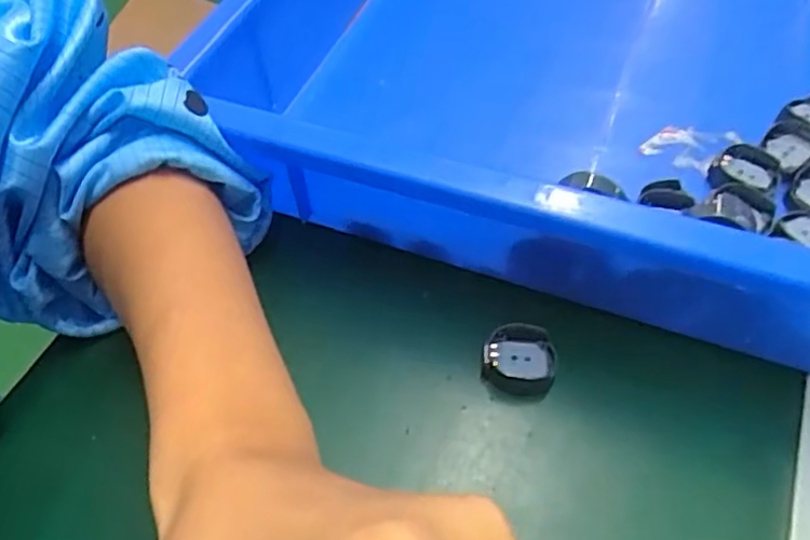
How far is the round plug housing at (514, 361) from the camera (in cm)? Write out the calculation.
Edge pixels: (518, 323), (518, 399)
Actual size ≈ 3.1 cm
Size in pixels = 399 - 323 = 76 px
Focal length ≈ 690 px
Distance = focal length · actual size / size in pixels = 690 · 3.1 / 76 = 28.1 cm
